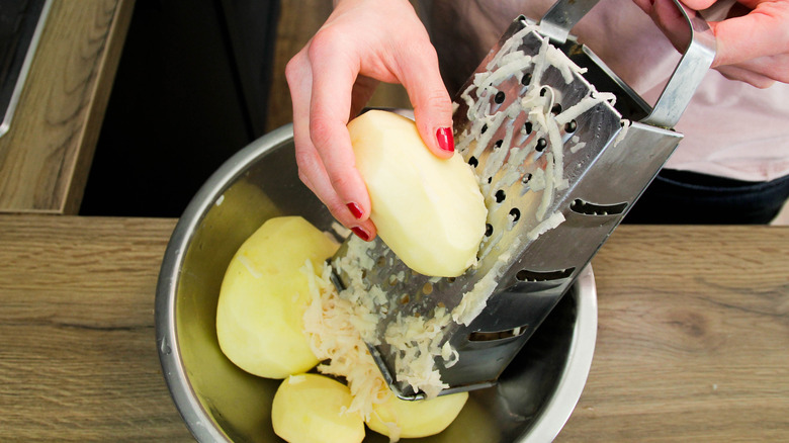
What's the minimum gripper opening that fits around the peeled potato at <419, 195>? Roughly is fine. 5 centimeters
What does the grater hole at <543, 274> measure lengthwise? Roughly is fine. 3 centimeters
